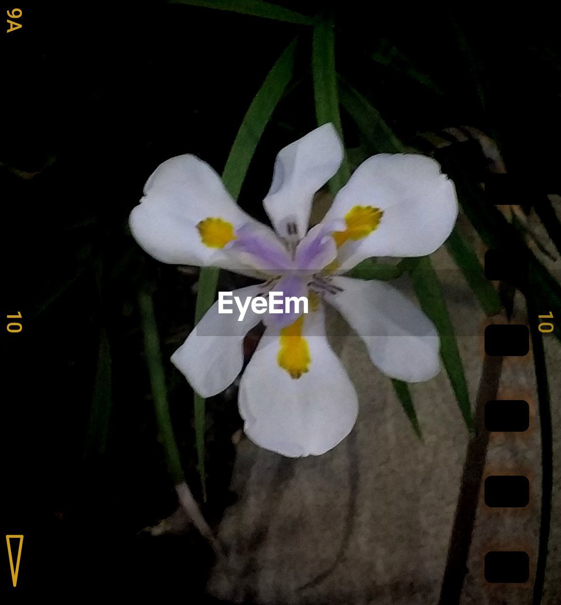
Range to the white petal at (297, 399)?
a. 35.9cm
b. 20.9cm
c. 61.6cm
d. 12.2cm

b

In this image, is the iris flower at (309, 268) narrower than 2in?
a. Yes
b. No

b

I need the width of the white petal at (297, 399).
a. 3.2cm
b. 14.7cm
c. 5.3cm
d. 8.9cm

a

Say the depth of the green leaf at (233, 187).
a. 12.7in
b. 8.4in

b

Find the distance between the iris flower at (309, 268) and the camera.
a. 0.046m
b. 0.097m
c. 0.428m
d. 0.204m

d

